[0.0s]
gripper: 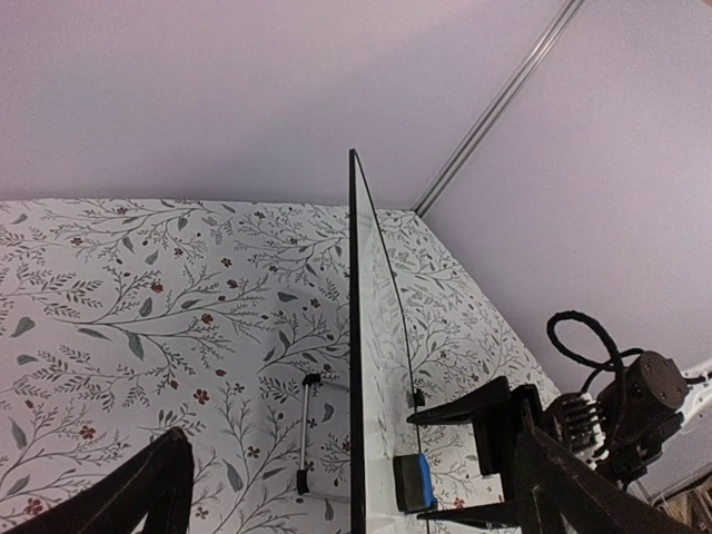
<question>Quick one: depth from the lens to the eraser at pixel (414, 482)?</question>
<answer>8.3 in</answer>
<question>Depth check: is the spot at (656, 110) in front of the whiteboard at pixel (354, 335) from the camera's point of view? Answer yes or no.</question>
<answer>no</answer>
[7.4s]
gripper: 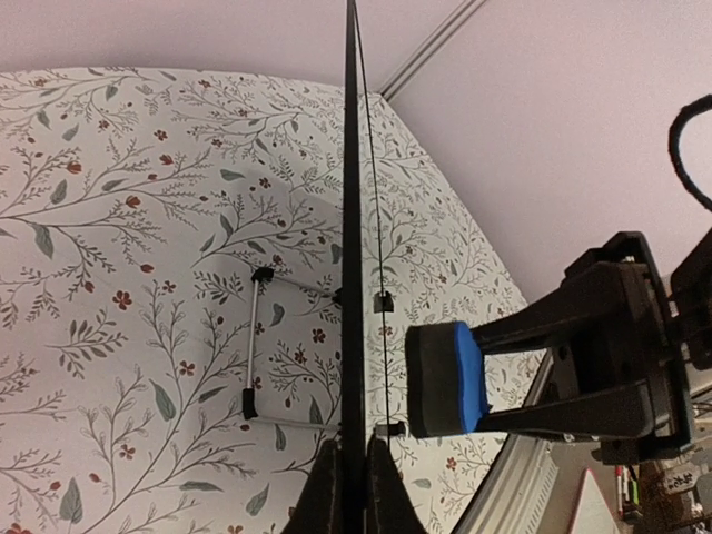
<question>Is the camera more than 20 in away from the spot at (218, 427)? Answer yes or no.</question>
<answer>no</answer>
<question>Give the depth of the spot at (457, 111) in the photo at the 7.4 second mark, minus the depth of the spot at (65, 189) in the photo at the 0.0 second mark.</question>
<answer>15.3 in</answer>
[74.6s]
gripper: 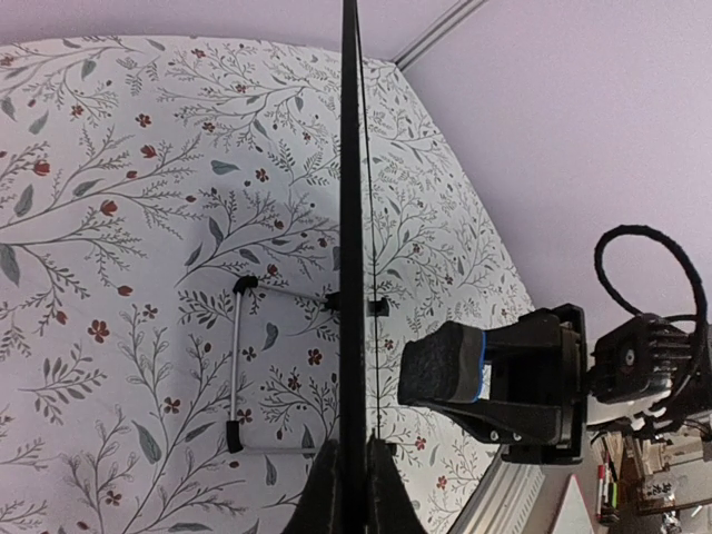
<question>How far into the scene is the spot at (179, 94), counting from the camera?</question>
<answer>14.3 in</answer>
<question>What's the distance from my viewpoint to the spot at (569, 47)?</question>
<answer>22.6 in</answer>
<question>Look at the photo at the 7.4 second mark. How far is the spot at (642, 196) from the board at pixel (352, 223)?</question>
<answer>30.3 in</answer>
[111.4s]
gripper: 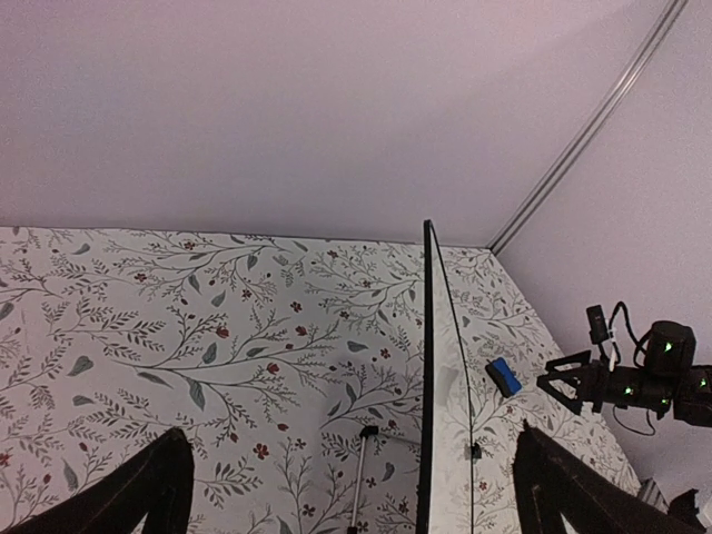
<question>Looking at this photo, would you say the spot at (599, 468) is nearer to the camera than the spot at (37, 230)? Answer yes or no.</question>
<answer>no</answer>
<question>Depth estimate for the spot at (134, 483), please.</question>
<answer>2.5 in</answer>
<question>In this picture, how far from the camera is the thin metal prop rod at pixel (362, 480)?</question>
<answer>14.8 in</answer>
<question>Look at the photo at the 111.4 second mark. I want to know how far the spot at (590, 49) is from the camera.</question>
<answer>22.0 in</answer>
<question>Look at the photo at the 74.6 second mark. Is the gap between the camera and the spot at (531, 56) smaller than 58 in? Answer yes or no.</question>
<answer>yes</answer>
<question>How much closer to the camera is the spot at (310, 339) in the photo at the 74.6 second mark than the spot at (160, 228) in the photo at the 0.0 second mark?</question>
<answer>5.2 in</answer>
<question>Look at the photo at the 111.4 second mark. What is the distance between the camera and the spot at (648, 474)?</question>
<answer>22.9 in</answer>
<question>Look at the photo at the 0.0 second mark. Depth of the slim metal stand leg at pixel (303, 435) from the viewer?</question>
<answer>15.2 in</answer>
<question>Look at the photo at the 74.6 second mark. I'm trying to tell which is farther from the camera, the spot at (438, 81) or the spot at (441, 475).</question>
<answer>the spot at (438, 81)</answer>
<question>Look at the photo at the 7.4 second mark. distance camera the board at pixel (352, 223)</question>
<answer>4.7 in</answer>
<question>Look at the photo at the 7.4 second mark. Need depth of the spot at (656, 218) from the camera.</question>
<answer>23.4 in</answer>
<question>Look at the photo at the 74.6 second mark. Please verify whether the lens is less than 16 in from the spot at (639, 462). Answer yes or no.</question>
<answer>no</answer>
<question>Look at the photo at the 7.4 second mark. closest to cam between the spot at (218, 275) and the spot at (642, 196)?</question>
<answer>the spot at (218, 275)</answer>
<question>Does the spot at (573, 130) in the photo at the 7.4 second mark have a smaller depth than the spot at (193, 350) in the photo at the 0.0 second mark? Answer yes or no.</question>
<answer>no</answer>
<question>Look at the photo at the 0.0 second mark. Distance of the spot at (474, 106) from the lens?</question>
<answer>32.7 in</answer>
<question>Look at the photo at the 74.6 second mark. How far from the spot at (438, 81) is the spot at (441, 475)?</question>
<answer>30.2 in</answer>
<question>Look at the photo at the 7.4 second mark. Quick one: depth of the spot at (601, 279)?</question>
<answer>5.0 in</answer>
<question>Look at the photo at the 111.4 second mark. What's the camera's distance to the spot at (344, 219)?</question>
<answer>25.8 in</answer>
